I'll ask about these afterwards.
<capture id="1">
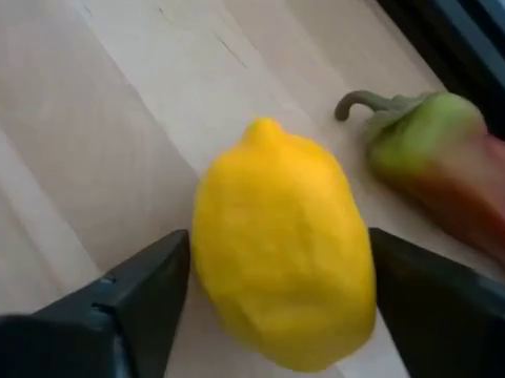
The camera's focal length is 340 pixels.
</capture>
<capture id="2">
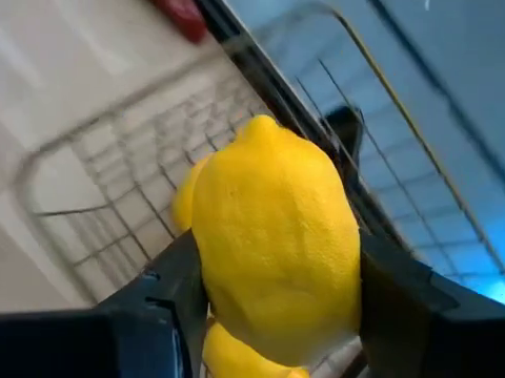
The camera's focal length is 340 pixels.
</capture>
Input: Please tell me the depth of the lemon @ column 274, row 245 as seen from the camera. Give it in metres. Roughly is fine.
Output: 0.08
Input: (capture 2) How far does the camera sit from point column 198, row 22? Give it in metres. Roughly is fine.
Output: 0.31
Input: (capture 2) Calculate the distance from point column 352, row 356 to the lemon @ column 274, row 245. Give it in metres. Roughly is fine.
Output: 0.30
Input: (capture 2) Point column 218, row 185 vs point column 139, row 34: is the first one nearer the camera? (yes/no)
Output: Yes.
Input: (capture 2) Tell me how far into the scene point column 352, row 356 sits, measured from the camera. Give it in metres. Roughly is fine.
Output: 0.33
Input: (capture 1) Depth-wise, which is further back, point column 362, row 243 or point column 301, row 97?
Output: point column 301, row 97
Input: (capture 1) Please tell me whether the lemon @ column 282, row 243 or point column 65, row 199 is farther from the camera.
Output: point column 65, row 199
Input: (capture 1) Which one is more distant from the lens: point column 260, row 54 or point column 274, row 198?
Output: point column 260, row 54
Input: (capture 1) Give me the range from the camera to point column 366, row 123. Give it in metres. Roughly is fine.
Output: 0.12
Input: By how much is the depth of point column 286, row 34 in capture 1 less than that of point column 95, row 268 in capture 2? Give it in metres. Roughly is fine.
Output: 0.14
